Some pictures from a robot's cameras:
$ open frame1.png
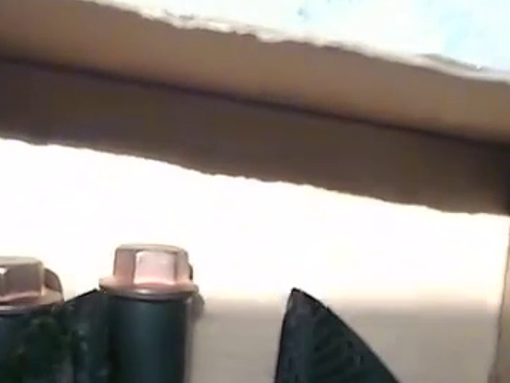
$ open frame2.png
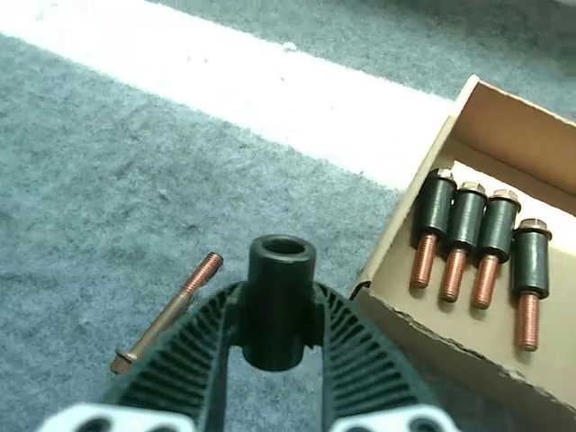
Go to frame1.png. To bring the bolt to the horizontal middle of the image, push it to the right.
